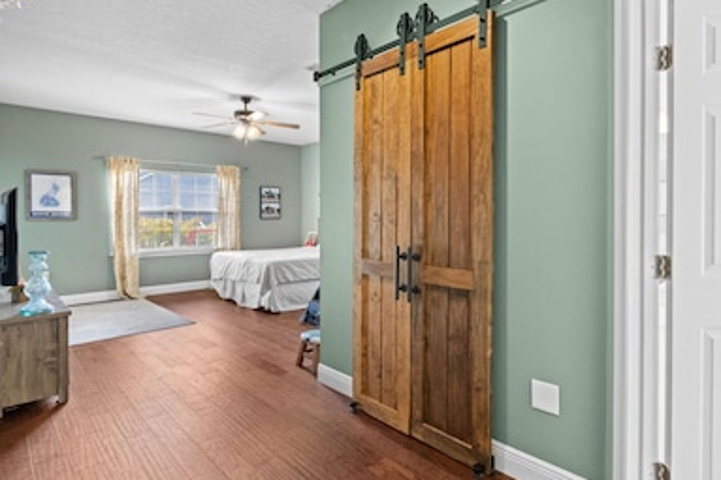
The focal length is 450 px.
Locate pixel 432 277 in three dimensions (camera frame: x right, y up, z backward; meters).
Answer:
(0.38, -0.19, -2.33)

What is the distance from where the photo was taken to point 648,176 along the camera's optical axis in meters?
1.53

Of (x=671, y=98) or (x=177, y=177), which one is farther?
(x=177, y=177)

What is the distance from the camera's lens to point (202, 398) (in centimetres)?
316

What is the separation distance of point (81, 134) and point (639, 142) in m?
7.09

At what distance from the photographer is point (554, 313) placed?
1895mm

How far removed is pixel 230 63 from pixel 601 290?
3.79 meters

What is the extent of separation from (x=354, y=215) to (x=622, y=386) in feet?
5.63

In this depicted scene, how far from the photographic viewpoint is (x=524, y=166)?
1955mm

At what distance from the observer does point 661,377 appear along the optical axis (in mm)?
1583

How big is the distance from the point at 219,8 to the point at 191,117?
3.75 m

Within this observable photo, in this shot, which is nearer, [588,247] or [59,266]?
[588,247]

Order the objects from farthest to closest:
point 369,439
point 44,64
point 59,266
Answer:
point 59,266
point 44,64
point 369,439

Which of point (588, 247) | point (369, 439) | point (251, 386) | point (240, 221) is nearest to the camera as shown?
point (588, 247)

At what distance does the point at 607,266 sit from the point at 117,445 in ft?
8.55

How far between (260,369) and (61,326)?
1357 mm

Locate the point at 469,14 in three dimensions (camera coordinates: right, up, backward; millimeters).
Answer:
(549, 1124, -2138)

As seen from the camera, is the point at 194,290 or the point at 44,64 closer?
the point at 44,64

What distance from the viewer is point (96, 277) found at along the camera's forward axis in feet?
22.1

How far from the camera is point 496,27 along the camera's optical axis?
2014mm

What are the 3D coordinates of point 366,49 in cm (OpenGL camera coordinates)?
(5, 117, -272)

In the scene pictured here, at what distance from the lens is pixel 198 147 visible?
24.8 ft

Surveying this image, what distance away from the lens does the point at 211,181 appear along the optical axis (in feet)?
25.4
